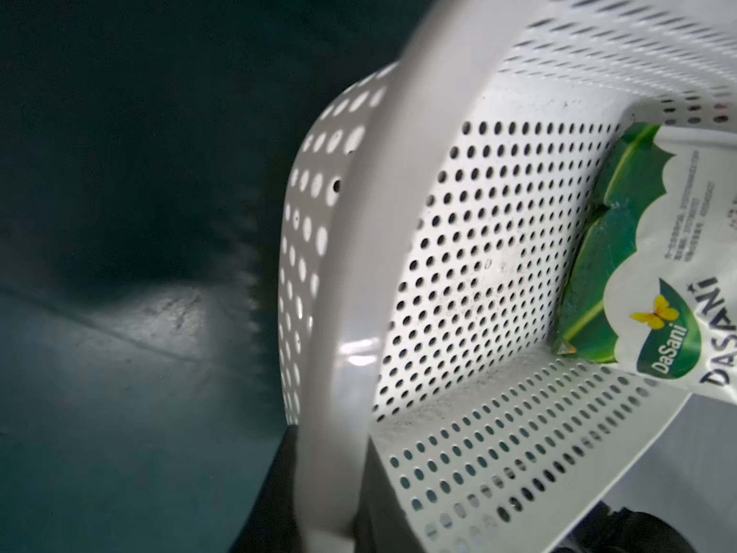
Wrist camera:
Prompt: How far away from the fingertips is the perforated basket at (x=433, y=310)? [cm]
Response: 11.5

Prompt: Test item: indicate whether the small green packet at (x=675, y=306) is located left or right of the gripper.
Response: right

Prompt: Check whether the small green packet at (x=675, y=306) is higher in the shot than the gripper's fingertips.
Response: yes

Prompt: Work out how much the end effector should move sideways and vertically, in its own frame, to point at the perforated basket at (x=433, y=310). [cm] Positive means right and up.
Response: (6.2, -2.0)

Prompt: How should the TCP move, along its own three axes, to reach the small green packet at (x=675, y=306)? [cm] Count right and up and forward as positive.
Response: (21.4, -2.3, 10.3)

